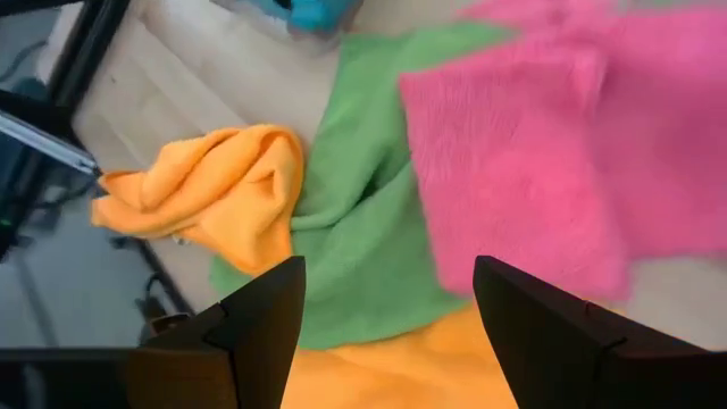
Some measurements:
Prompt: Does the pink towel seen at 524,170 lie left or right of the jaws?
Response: Right

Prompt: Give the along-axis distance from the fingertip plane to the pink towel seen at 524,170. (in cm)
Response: Roughly 12.2 centimeters

